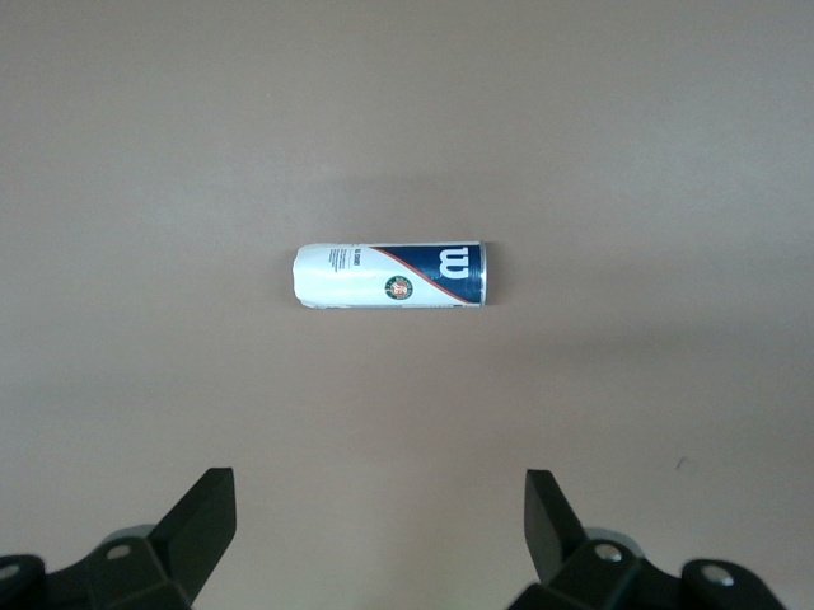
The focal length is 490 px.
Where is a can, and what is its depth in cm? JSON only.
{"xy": [335, 273], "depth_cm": 53.2}
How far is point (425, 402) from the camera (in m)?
0.623
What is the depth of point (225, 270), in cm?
60.8
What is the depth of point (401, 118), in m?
0.569
